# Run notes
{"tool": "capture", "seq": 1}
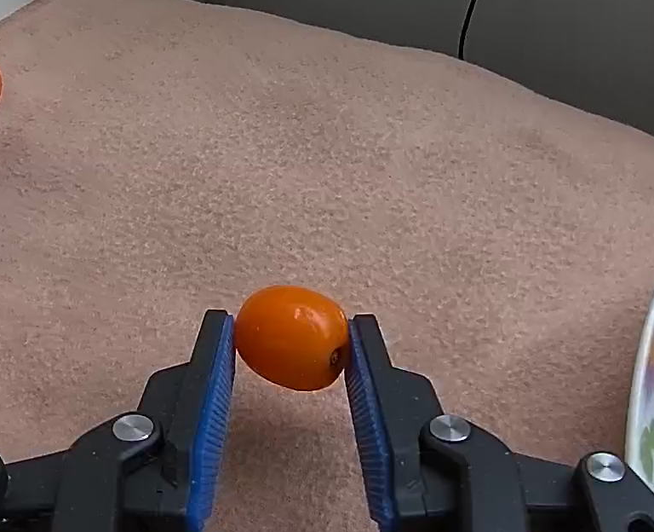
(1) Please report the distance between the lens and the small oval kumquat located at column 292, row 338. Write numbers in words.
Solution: eleven centimetres
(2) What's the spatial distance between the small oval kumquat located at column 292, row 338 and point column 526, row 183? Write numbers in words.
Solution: eleven centimetres
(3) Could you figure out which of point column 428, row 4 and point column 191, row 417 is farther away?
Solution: point column 428, row 4
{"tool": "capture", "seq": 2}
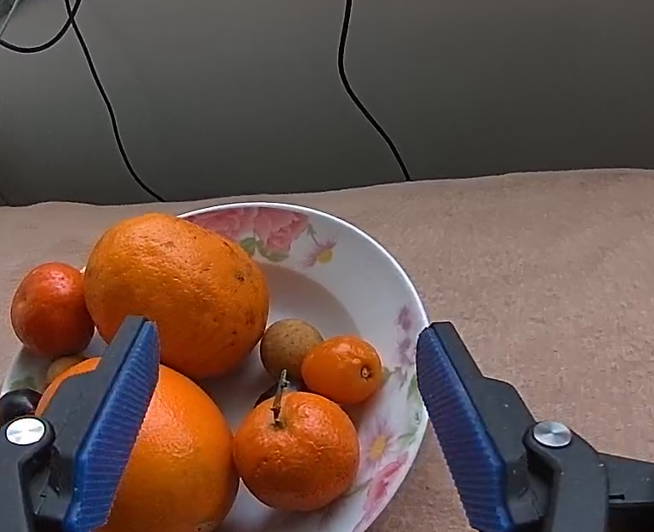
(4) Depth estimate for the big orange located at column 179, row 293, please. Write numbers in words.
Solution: seventeen centimetres
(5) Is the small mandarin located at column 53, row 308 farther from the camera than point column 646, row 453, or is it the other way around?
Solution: the small mandarin located at column 53, row 308
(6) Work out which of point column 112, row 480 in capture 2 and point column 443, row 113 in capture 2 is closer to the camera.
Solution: point column 112, row 480 in capture 2
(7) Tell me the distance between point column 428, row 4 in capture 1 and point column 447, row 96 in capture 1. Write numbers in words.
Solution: eighteen centimetres
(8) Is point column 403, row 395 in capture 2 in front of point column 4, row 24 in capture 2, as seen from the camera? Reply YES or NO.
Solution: YES
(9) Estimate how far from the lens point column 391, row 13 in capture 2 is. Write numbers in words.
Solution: thirty-three centimetres
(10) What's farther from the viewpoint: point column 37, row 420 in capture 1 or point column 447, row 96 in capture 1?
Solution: point column 447, row 96 in capture 1
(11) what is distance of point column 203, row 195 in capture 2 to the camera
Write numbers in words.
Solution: forty-nine centimetres
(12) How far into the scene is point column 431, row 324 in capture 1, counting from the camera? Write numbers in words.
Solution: fifteen centimetres
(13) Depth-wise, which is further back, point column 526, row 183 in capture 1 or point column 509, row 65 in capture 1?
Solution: point column 509, row 65 in capture 1
